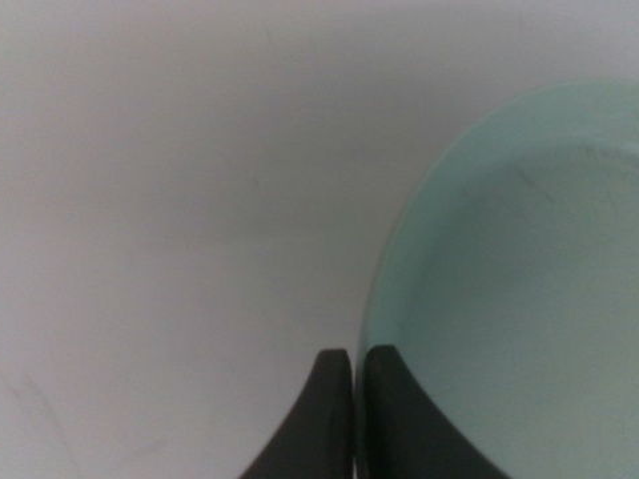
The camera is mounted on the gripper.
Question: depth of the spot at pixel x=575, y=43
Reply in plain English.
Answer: Relative to the camera, the spot at pixel x=575, y=43 sits at a depth of 0.29 m.

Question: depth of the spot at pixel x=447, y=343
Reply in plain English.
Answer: Relative to the camera, the spot at pixel x=447, y=343 sits at a depth of 0.15 m.

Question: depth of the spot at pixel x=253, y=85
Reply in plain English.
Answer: Relative to the camera, the spot at pixel x=253, y=85 sits at a depth of 0.24 m.

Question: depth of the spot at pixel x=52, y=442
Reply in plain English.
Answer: Relative to the camera, the spot at pixel x=52, y=442 sits at a depth of 0.19 m.

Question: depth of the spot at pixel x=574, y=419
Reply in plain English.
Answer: Relative to the camera, the spot at pixel x=574, y=419 sits at a depth of 0.16 m.

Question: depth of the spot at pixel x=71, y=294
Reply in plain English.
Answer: Relative to the camera, the spot at pixel x=71, y=294 sits at a depth of 0.20 m.

